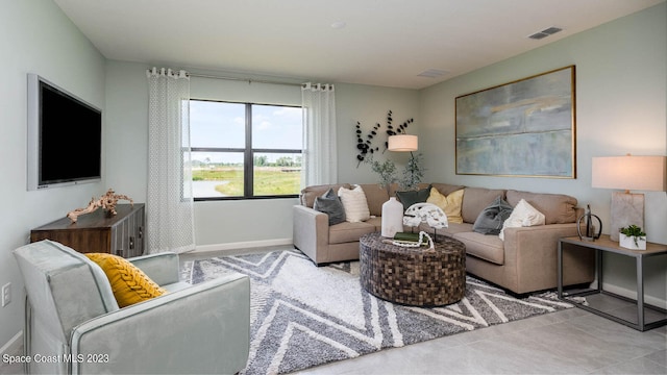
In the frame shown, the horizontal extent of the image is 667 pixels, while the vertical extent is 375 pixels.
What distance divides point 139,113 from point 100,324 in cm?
380

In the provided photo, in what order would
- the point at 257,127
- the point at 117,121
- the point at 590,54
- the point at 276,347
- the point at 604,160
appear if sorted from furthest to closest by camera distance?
the point at 257,127 > the point at 117,121 > the point at 590,54 > the point at 604,160 > the point at 276,347

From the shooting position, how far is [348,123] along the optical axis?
5.32 metres

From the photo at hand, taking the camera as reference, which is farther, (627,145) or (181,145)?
(181,145)

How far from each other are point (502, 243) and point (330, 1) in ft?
8.25

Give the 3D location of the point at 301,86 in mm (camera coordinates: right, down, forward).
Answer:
(-464, -1467, 4996)

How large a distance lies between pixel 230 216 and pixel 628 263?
437cm

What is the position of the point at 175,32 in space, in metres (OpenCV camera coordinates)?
(-1.53, -1.50, 3.32)

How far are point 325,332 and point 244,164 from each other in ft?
10.3

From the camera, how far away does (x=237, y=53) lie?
3945 mm

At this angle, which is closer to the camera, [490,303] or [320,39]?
[490,303]

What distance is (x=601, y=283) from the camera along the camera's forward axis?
3146 mm

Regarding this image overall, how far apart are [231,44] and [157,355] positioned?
3230mm

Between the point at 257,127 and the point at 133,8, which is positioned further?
the point at 257,127

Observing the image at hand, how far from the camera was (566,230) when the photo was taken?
10.0 feet

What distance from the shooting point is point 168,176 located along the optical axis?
14.1ft

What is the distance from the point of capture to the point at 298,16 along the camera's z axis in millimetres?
2965

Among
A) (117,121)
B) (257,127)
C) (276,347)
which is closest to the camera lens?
(276,347)

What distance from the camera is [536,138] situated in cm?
375

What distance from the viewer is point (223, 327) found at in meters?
1.50

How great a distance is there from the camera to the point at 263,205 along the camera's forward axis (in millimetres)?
4922

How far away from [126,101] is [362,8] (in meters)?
3.13

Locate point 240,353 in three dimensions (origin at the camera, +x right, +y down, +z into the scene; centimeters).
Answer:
(-43, 77, 158)
